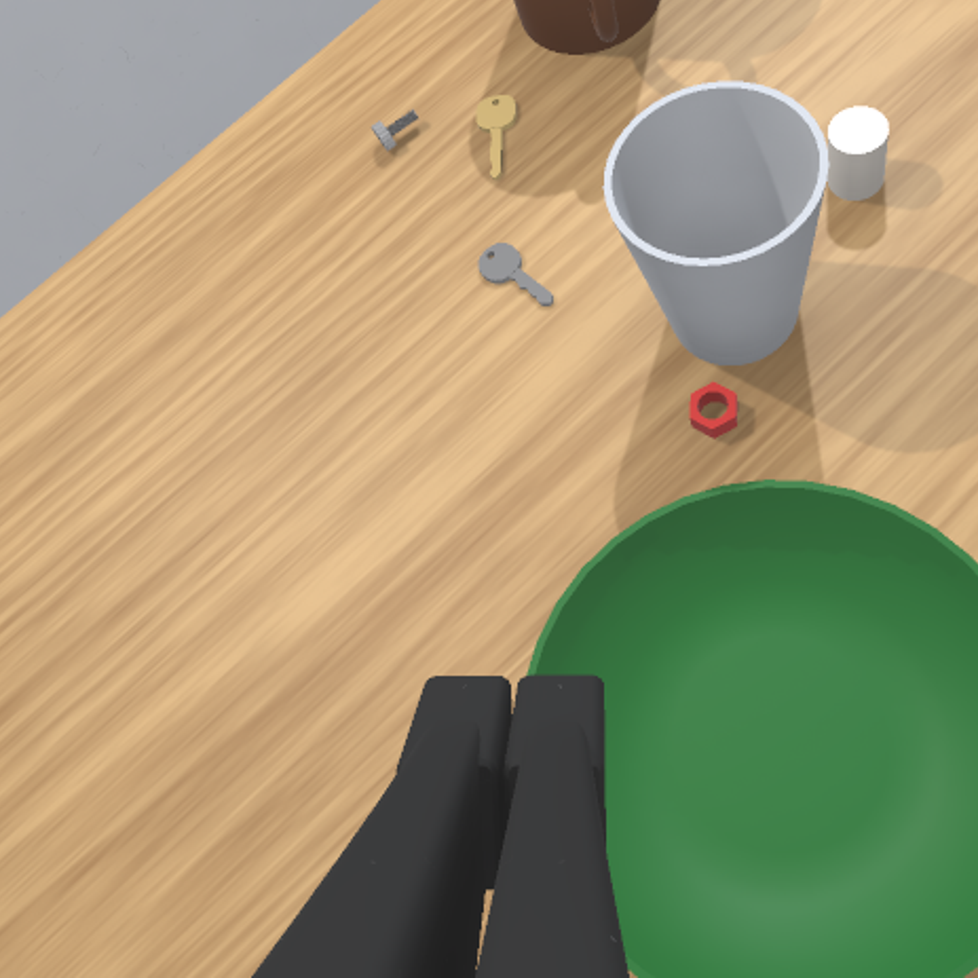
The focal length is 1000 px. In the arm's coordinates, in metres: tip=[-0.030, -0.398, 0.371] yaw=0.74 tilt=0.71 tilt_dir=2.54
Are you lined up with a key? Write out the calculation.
Key: pixel (510, 271)
Spot straight below the gripper: (726, 835)
Gap right in the picture ≈ -0.089 m
Gap up in the picture ≈ 0.253 m
Picture right, in the arm's axes = (cos(yaw), sin(yaw)) = (cos(0.74), sin(0.74)) = (0.738, 0.674)
Picture up, in the arm's axes = (-sin(yaw), cos(yaw)) = (-0.674, 0.738)
Move = gap right · picture right + gap up · picture up = -0.089 · (0.738, 0.674) + 0.253 · (-0.674, 0.738) = (-0.236, 0.127) m
Goal = tip + move = (-0.030, -0.398) + (-0.236, 0.127) = (-0.266, -0.271) m
Distance to move = √((-0.236)² + 0.127²) = 0.268 m
Lined up (within 0.02 m)? 0.268 ≥ 0.02, so no
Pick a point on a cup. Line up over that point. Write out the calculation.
Cup: pixel (719, 203)
Spot straight below the gripper: (726, 835)
Gap right in the picture ≈ 0.013 m
Gap up in the picture ≈ 0.250 m
Picture right, in the arm's axes = (cos(yaw), sin(yaw)) = (cos(0.74), sin(0.74)) = (0.738, 0.674)
Picture up, in the arm's axes = (-sin(yaw), cos(yaw)) = (-0.674, 0.738)
Move = gap right · picture right + gap up · picture up = 0.013 · (0.738, 0.674) + 0.250 · (-0.674, 0.738) = (-0.159, 0.193) m
Goal = tip + move = (-0.030, -0.398) + (-0.159, 0.193) = (-0.189, -0.205) m
Distance to move = √((-0.159)² + 0.193²) = 0.250 m
Lined up to begin with (within 0.02 m)? 0.250 ≥ 0.02, so no
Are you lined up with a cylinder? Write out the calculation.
Cylinder: pixel (856, 153)
Spot straight below the gripper: (726, 835)
Gap right in the picture ≈ 0.072 m
Gap up in the picture ≈ 0.272 m
Picture right, in the arm's axes = (cos(yaw), sin(yaw)) = (cos(0.74), sin(0.74)) = (0.738, 0.674)
Picture up, in the arm's axes = (-sin(yaw), cos(yaw)) = (-0.674, 0.738)
Move = gap right · picture right + gap up · picture up = 0.072 · (0.738, 0.674) + 0.272 · (-0.674, 0.738) = (-0.130, 0.249) m
Goal = tip + move = (-0.030, -0.398) + (-0.130, 0.249) = (-0.160, -0.149) m
Distance to move = √((-0.130)² + 0.249²) = 0.281 m
Lined up (within 0.02 m)? 0.281 ≥ 0.02, so no
